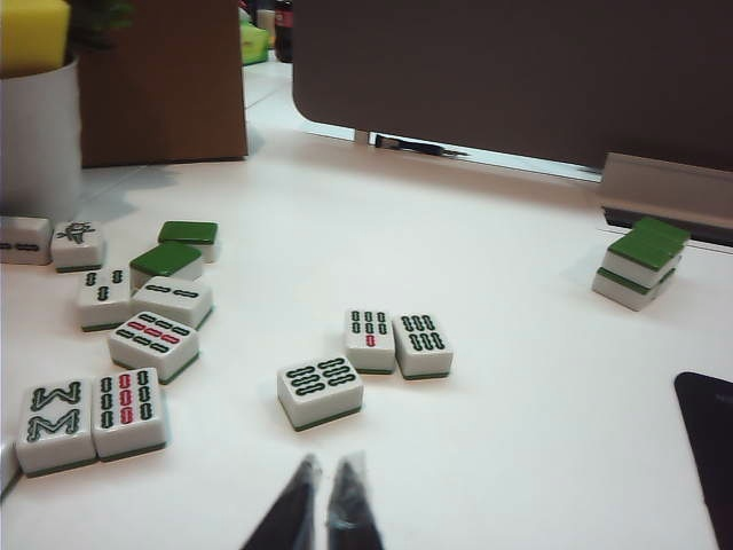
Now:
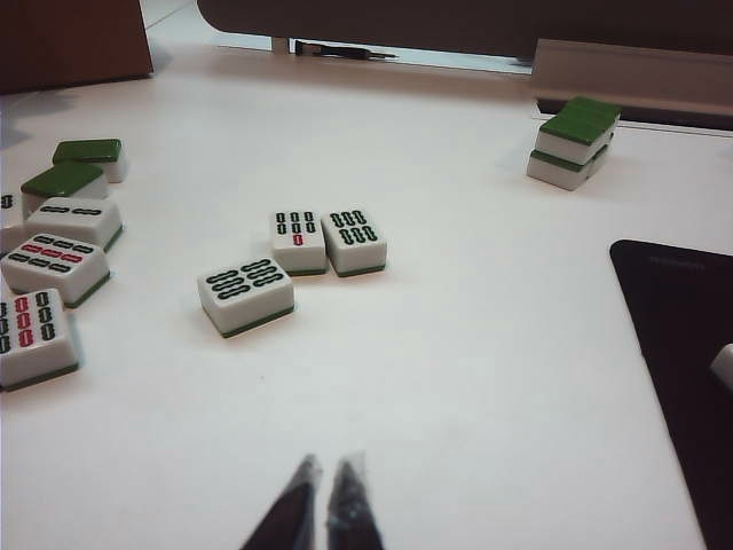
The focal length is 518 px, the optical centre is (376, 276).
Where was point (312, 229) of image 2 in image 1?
[383, 331]
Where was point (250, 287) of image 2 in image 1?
[325, 385]
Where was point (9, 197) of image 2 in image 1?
[119, 272]
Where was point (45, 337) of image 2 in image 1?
[143, 416]
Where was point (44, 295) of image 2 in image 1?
[144, 373]
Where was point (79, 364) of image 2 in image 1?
[167, 442]
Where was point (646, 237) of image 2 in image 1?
[711, 370]
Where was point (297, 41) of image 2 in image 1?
[377, 135]
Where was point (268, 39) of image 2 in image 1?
[351, 131]
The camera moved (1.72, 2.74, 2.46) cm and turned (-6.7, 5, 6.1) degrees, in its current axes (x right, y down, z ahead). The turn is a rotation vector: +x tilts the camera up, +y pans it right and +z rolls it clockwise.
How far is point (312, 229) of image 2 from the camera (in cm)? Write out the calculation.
Same point in image 1: (383, 331)
Lens distortion: small
Corrected for the turn = (383, 331) rotated by (6.7, -5, -6.1) degrees = (340, 272)
Parallax in y = 272 − 229 = 43 px
Pixels from centre = 272 − 276 = -4 px
Depth = (focal length × move down − pixels from centre × move ahead) ÷ parallax = (518 × 2.74 − (-4) × 2.46) ÷ 43 = (1419.32 − (-9.84)) ÷ 43 = 1429.16 ÷ 43 = 33.2 cm
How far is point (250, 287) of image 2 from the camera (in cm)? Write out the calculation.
Same point in image 1: (325, 385)
Lens distortion: small
Corrected for the turn = (325, 385) rotated by (6.7, -5, -6.1) degrees = (289, 331)
Parallax in y = 331 − 287 = 44 px
Pixels from centre = 331 − 276 = 55 px
Depth = (focal length × move down − pixels from centre × move ahead) ÷ parallax = (518 × 2.74 − 55 × 2.46) ÷ 44 = (1419.32 − 135.3) ÷ 44 = 1284.02 ÷ 44 = 29.2 cm
